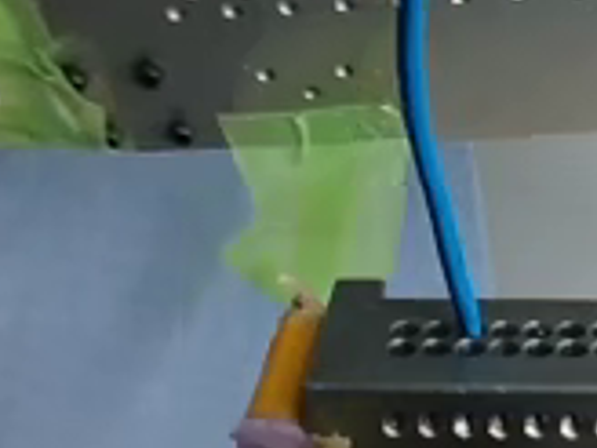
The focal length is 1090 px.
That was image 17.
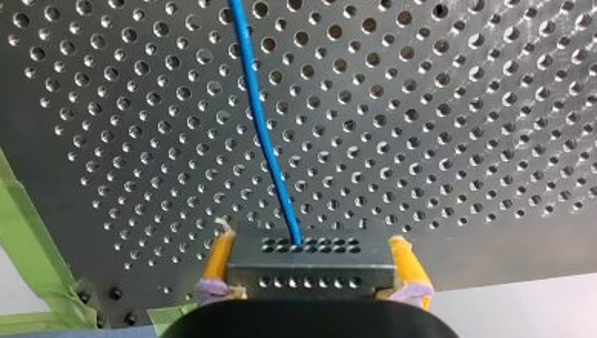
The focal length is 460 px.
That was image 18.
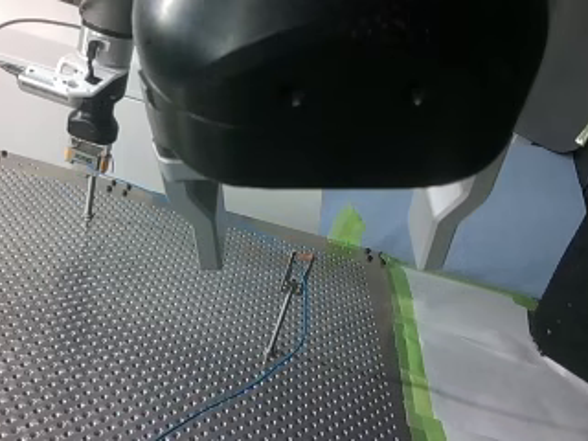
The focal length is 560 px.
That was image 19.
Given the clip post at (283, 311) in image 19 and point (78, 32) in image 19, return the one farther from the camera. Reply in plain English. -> I'd go with point (78, 32) in image 19.
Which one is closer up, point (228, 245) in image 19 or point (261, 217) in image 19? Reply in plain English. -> That would be point (228, 245) in image 19.
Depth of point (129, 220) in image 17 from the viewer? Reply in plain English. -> Depth: 58.6 centimetres.
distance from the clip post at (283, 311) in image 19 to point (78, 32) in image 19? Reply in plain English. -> ~128.4 centimetres
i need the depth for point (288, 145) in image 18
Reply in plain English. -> 31.0 centimetres from the camera.
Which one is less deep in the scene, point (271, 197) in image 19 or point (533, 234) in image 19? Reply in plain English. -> The nearer one is point (533, 234) in image 19.
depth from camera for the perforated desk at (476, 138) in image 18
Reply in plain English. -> Close to 30.1 centimetres.
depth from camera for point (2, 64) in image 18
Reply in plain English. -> 29.1 centimetres or so.
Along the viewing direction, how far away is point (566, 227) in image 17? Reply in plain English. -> Around 63.0 centimetres.
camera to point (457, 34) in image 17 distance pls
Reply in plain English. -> Somewhere near 36.8 centimetres.
